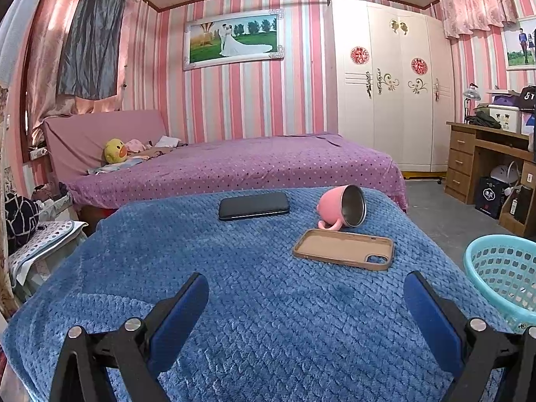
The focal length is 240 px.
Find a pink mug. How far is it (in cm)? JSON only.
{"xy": [350, 207], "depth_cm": 46.6}
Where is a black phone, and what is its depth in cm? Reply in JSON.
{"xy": [273, 203], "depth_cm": 51.7}
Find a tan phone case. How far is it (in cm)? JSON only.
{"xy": [335, 247], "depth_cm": 37.1}
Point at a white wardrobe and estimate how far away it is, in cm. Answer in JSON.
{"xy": [389, 67], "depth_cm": 221.3}
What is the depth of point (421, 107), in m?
2.40
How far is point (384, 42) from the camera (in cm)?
210.2
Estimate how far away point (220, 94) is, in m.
2.69
